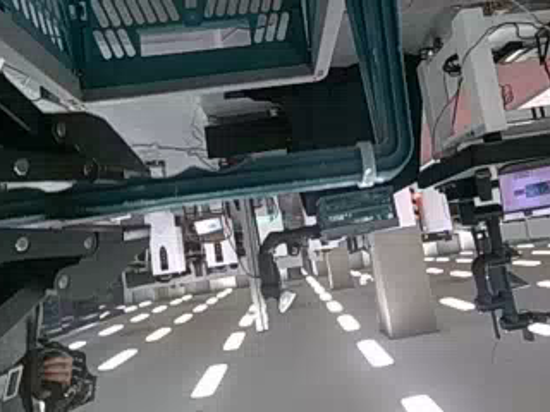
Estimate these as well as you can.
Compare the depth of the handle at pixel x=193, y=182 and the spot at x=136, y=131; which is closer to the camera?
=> the handle at pixel x=193, y=182
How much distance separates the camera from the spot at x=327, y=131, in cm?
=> about 215.8 cm
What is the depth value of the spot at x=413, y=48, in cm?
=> about 203.9 cm
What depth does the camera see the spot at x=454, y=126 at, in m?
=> about 1.850 m
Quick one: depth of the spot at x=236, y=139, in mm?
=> about 2625 mm
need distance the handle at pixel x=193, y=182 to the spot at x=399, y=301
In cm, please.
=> about 511.1 cm
